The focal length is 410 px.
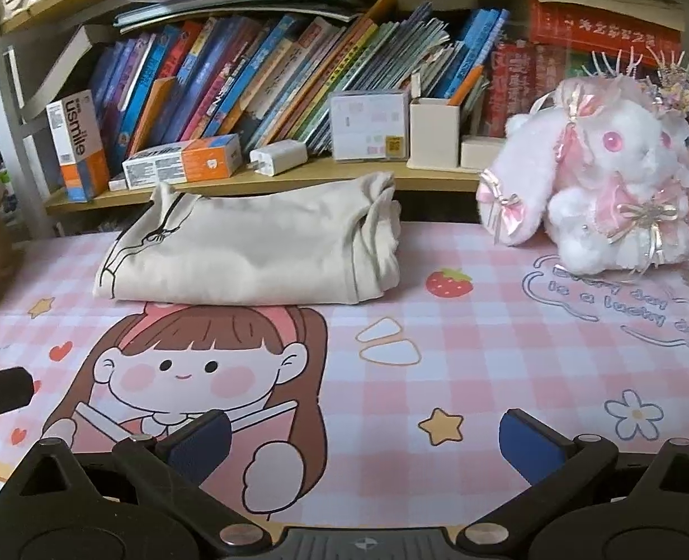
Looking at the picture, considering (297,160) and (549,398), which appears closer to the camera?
(549,398)

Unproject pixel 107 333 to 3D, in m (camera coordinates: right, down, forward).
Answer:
(-0.195, 0.040, 0.302)

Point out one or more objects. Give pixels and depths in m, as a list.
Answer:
- pink checked desk mat (489, 343): 0.262 m
- black line drawing (160, 235): 0.354 m

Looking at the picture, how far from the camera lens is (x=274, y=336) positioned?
0.286 meters

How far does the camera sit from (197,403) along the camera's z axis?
23.8 cm

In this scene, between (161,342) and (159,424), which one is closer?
(159,424)

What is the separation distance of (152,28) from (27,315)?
14.19 inches

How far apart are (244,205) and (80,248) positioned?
244 millimetres

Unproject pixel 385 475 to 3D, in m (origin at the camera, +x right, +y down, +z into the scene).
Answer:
(0.020, 0.097, 0.191)

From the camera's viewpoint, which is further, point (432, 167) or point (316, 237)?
point (432, 167)

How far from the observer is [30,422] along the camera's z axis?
8.85 inches

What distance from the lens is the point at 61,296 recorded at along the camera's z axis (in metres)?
0.356

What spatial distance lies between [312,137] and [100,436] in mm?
376

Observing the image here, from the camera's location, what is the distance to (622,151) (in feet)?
0.887

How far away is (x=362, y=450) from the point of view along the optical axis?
0.205 m

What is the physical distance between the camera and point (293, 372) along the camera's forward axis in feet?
0.838

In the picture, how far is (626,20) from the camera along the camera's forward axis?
325 millimetres

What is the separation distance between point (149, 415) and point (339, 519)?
0.136 metres
